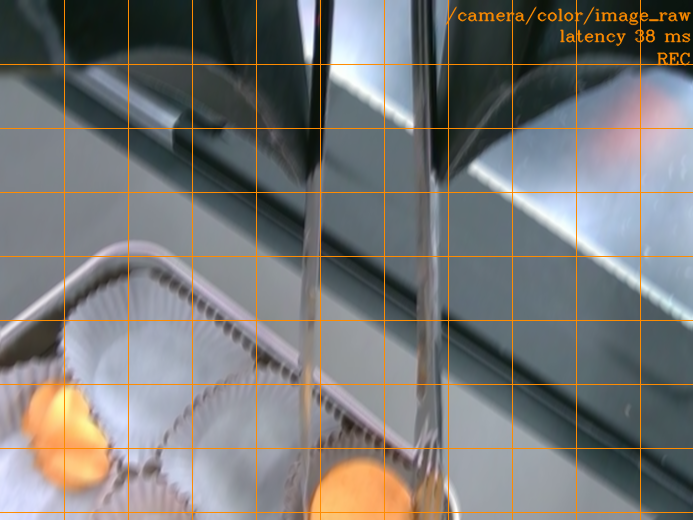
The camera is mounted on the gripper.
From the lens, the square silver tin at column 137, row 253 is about 0.20m away.
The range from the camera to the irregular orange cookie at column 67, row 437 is 0.17m.
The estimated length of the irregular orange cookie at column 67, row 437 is 0.04m.
